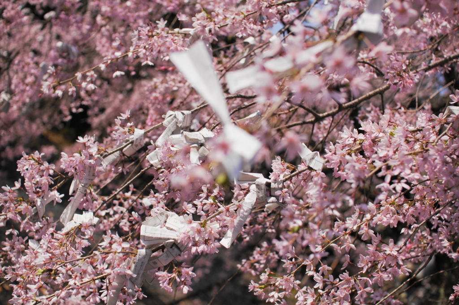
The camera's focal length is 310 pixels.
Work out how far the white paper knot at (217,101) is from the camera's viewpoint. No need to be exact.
256 millimetres
